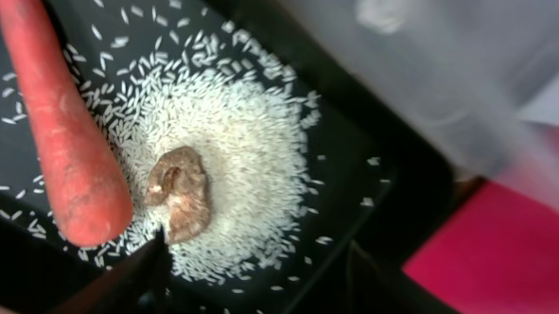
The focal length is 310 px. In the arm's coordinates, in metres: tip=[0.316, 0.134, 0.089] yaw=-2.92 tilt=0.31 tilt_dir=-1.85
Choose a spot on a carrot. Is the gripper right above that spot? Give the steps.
Carrot: pixel (89, 197)
Spot straight below the gripper: (234, 175)
Offset right in the picture ≈ -0.069 m
Offset up in the picture ≈ 0.001 m
Picture right, in the arm's axes = (cos(yaw), sin(yaw)) = (cos(-2.92), sin(-2.92)) = (-0.976, -0.220)
Picture up, in the arm's axes = (-sin(yaw), cos(yaw)) = (0.220, -0.976)
Move = offset right × picture right + offset up × picture up = -0.069 × (-0.976, -0.220) + 0.001 × (0.220, -0.976) = (0.068, 0.014) m
Target = tip + move = (0.316, 0.134) + (0.068, 0.014) = (0.384, 0.148) m
Length of the move = √(0.068² + 0.014²) = 0.069 m
Lined up (within 0.02 m)? 0.069 ≥ 0.02, so no
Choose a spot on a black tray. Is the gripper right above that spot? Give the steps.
Black tray: pixel (359, 134)
Spot straight below the gripper: (234, 175)
Offset right in the picture ≈ 0.078 m
Offset up in the picture ≈ 0.022 m
Picture right, in the arm's axes = (cos(yaw), sin(yaw)) = (cos(-2.92), sin(-2.92)) = (-0.976, -0.220)
Picture up, in the arm's axes = (-sin(yaw), cos(yaw)) = (0.220, -0.976)
Move = offset right × picture right + offset up × picture up = 0.078 × (-0.976, -0.220) + 0.022 × (0.220, -0.976) = (-0.071, -0.039) m
Target = tip + move = (0.316, 0.134) + (-0.071, -0.039) = (0.245, 0.095) m
Length of the move = √((-0.071)² + (-0.039)²) = 0.081 m
Lined up (within 0.02 m)? 0.081 ≥ 0.02, so no
